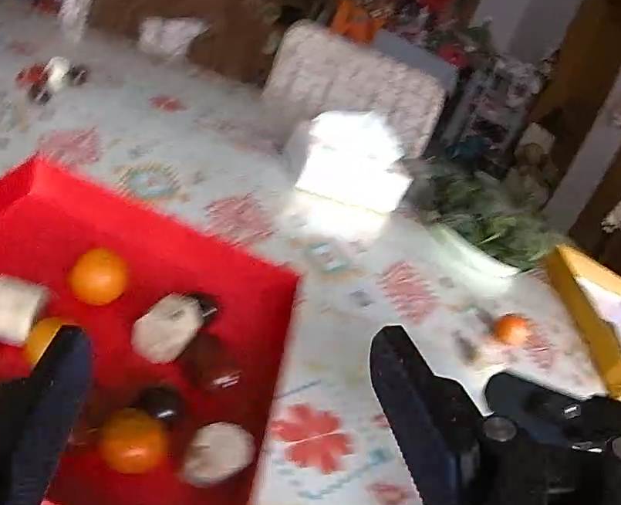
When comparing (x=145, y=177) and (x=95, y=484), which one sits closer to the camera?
(x=95, y=484)

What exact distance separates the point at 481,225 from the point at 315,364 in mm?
364

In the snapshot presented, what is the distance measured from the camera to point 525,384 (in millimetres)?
168

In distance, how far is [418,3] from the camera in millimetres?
2939

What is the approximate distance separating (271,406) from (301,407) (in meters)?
0.055

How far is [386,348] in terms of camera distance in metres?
0.107

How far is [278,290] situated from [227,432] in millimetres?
155

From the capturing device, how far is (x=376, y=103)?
1056 millimetres

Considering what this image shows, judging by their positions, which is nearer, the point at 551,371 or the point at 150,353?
the point at 150,353

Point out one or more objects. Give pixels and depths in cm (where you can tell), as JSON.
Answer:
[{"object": "yellow box", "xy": [612, 327]}, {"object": "white box", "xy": [351, 165], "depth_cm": 55.2}, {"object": "loose orange", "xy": [512, 328], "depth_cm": 46.1}]

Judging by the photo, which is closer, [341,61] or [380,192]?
[380,192]

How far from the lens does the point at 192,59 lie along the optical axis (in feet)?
3.094

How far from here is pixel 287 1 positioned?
3.188 m

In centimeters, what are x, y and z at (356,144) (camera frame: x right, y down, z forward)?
(5.9, -13.3, 57.8)

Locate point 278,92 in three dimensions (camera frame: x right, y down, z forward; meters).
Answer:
(-0.065, -0.355, 1.013)

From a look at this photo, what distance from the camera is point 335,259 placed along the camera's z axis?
469mm

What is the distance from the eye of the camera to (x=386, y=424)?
1.059 ft

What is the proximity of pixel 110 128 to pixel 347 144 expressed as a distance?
0.282 m
